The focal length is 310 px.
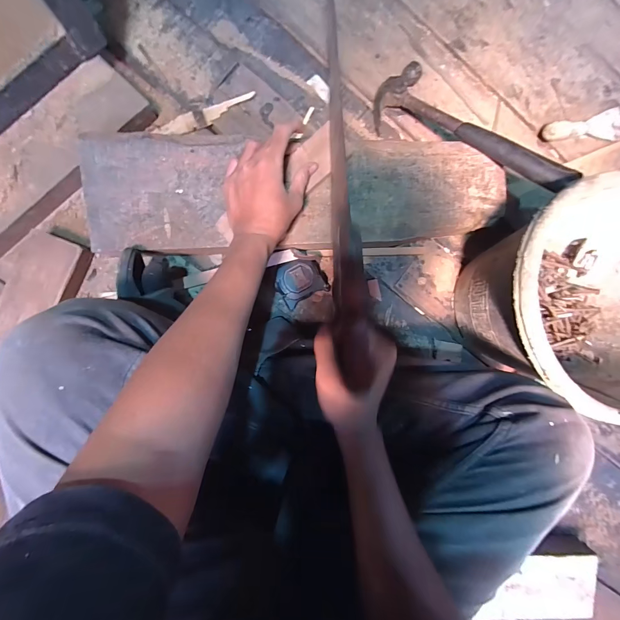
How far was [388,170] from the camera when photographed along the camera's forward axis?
0.426 m

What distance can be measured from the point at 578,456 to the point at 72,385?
46.2cm

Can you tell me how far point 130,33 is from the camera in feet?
1.499

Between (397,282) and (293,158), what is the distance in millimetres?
258

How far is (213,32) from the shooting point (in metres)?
0.475

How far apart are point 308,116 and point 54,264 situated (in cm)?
42.5

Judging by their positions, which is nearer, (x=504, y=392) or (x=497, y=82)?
(x=504, y=392)

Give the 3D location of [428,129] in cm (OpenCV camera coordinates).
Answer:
(20.2, -30.7, 52.8)

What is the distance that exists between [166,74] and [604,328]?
76.6 centimetres

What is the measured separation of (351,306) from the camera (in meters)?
0.279

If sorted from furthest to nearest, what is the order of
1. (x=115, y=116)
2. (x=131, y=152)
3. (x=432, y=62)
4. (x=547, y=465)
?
(x=432, y=62) → (x=115, y=116) → (x=131, y=152) → (x=547, y=465)

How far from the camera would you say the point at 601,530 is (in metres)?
0.565

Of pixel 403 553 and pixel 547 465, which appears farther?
pixel 547 465

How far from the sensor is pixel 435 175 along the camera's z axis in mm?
438

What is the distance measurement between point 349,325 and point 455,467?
0.644ft

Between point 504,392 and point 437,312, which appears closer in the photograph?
point 504,392

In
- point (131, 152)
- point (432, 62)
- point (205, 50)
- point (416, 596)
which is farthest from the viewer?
point (432, 62)

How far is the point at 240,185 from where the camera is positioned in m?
0.347

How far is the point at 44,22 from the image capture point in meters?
0.359

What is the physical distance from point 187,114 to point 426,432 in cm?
54.3

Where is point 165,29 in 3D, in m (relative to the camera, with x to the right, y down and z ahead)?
(-0.217, -0.421, 0.465)

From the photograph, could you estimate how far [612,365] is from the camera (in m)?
0.432

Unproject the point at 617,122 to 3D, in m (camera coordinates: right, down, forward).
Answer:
(0.563, -0.343, 0.568)
